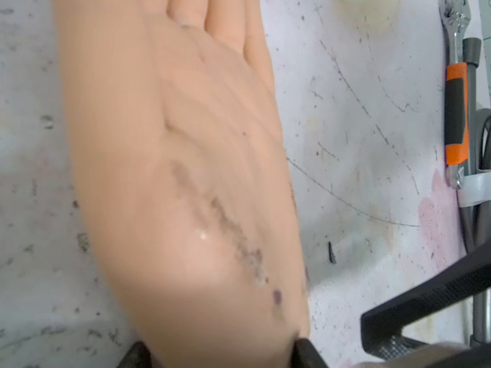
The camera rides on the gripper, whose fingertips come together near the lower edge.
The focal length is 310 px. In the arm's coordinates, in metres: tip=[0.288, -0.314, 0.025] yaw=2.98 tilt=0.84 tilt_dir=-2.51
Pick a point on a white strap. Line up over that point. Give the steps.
White strap: pixel (485, 187)
Going straight down, the gripper lands at: (220, 360)
Offset right in the picture ≈ 0.305 m
Offset up in the picture ≈ 0.065 m
Picture right, in the arm's axes = (cos(yaw), sin(yaw)) = (cos(2.98), sin(2.98)) = (-0.987, 0.161)
Picture up, in the arm's axes = (-sin(yaw), cos(yaw)) = (-0.161, -0.987)
Move = offset right × picture right + offset up × picture up = 0.305 × (-0.987, 0.161) + 0.065 × (-0.161, -0.987) = (-0.311, -0.015) m
New position = tip + move = (0.288, -0.314) + (-0.311, -0.015) = (-0.023, -0.329) m
Distance to move = √((-0.311)² + (-0.015)²) = 0.311 m
Lined up before moving (within 0.02 m)? 0.311 ≥ 0.02, so no
